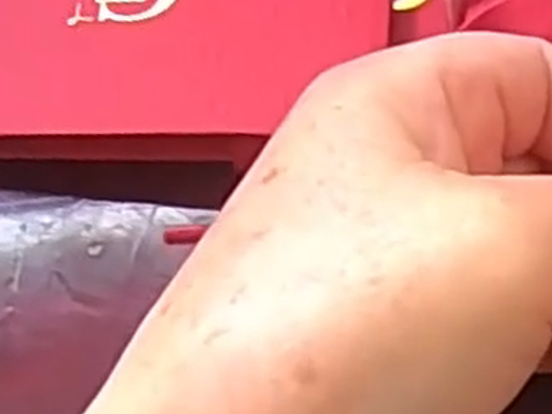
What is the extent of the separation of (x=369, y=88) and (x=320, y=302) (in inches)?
1.73

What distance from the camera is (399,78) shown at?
17.1 centimetres

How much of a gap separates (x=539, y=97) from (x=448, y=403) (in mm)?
69

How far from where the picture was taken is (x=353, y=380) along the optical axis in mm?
137

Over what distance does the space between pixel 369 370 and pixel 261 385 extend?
1.4cm

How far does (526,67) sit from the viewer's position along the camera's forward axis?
7.28 inches

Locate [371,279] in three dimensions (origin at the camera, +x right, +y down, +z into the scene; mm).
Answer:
(13, 9, 139)

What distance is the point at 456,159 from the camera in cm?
17.1

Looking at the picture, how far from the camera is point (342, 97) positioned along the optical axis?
16.9cm

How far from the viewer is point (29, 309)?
24.3cm

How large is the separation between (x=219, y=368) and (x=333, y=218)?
1.04 inches

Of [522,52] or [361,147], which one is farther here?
[522,52]

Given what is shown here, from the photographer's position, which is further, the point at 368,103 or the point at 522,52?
the point at 522,52

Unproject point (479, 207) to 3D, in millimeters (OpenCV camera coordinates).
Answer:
(28, 0, 143)

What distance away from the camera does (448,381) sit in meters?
0.140

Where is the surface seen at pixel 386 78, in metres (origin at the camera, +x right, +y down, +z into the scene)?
(0.018, -0.021, 0.170)

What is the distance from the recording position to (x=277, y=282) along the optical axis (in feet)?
0.473

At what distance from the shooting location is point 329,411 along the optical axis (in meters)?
0.137
